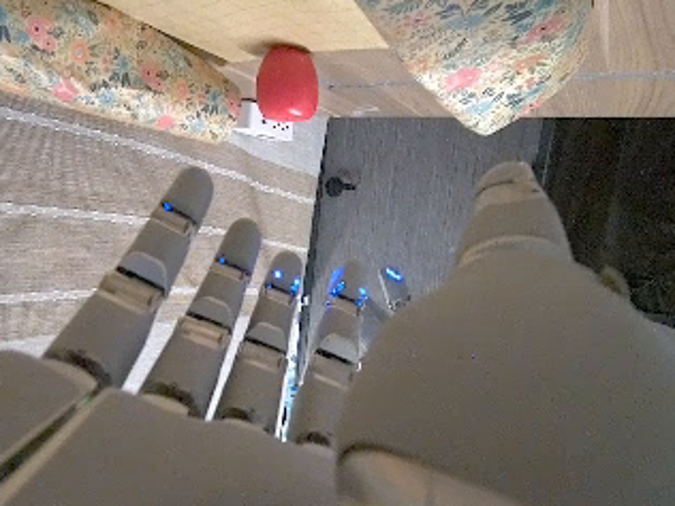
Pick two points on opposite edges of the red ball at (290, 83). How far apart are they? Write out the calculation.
Actual span ≈ 6.8 cm
Edge pixels: (257, 83), (317, 83)
Apparent span = 317 − 257 = 60 px
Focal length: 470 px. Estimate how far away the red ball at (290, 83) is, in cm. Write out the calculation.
Depth = focal length × actual span / apparent span = 470 × 6.8 / 60 = 53.3 cm
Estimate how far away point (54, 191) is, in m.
0.649
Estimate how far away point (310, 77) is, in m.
0.538
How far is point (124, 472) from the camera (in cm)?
6.5
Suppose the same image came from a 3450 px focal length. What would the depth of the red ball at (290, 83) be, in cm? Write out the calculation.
Depth = focal length × actual span / apparent span = 3450 × 6.8 / 60 = 391.0 cm
